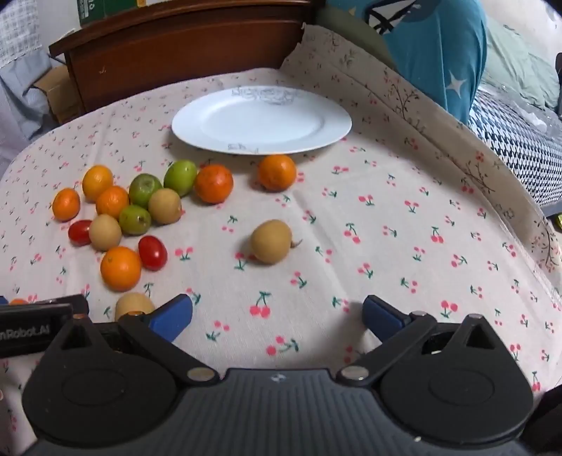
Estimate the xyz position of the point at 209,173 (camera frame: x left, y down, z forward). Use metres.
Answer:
(0.053, -0.049, 0.195)

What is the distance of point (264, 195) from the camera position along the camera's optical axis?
0.702 ft

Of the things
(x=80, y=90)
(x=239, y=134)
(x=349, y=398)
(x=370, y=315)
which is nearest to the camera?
(x=349, y=398)

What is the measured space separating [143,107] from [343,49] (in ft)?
1.011

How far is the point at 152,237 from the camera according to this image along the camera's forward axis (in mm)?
167

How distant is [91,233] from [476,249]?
0.315m

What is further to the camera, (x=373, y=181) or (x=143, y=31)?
(x=143, y=31)

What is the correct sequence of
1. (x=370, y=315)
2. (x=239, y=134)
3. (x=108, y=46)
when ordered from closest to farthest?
(x=370, y=315)
(x=239, y=134)
(x=108, y=46)

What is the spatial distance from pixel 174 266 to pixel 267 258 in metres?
0.066

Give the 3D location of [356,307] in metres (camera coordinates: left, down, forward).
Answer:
(-0.048, 0.044, 0.152)

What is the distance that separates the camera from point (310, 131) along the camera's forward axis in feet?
0.862

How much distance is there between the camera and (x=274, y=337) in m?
0.141

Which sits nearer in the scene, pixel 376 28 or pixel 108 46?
pixel 376 28

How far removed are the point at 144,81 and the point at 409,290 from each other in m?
0.500

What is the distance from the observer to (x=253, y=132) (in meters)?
0.263

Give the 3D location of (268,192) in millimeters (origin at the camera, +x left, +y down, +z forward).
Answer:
(9, -37, 218)

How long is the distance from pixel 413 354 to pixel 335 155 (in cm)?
22.3

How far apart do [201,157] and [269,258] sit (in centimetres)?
14.7

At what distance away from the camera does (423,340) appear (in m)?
0.072

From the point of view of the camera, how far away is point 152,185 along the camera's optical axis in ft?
0.616

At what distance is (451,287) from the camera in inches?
6.26

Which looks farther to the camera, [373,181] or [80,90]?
[80,90]

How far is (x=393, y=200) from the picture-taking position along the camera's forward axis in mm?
213
